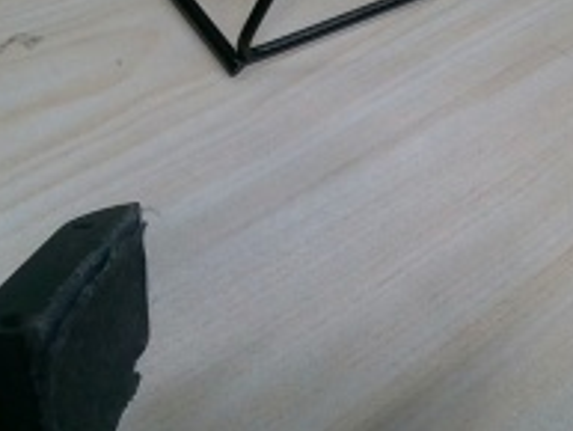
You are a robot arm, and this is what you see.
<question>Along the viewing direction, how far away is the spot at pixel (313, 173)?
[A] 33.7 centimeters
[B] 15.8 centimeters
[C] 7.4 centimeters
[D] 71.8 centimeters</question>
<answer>[B]</answer>
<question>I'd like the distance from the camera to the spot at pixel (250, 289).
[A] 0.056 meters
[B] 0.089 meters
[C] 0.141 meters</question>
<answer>[C]</answer>
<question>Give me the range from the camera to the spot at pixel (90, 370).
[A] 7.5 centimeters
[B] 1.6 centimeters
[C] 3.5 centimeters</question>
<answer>[A]</answer>
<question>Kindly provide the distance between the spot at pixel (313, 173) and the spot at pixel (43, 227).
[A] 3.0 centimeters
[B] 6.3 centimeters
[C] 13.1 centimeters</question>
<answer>[B]</answer>
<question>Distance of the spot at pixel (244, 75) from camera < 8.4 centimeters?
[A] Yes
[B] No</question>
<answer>[B]</answer>
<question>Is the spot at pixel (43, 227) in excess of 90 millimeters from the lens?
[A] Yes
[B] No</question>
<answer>[A]</answer>
